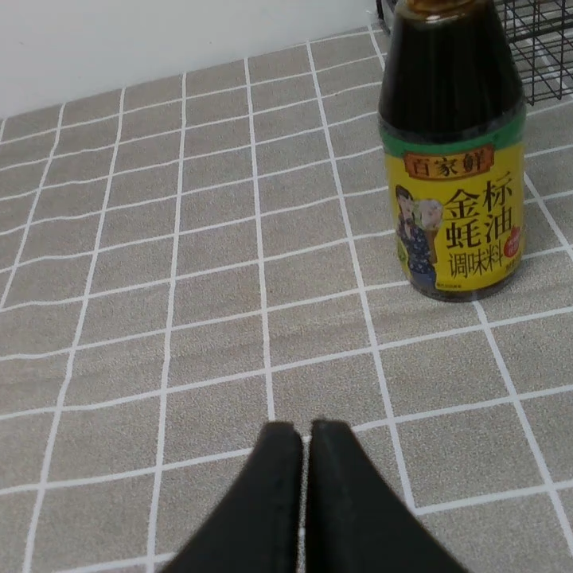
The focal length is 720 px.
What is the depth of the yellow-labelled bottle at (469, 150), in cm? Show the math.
Real span: about 5.3 cm
Opposite edges: (384, 150), (522, 150)
Apparent span = 522 - 384 = 138 px
Depth = focal length * real span / apparent span = 720 * 5.3 / 138 = 27.7 cm
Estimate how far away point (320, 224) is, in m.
0.387
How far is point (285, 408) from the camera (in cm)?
30.0
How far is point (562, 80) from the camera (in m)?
0.440
